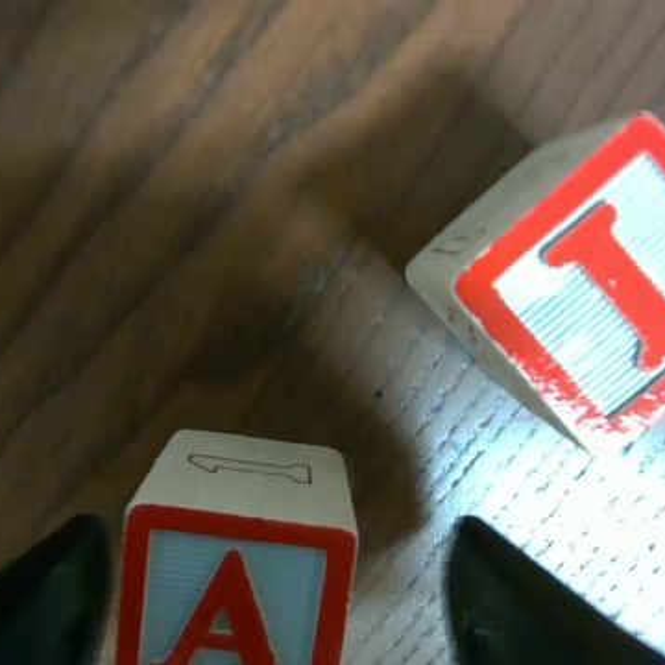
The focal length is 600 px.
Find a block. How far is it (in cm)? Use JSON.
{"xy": [241, 532], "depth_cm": 7.4}
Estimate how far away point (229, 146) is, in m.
0.097
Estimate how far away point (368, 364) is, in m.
0.102
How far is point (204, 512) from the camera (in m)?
0.074
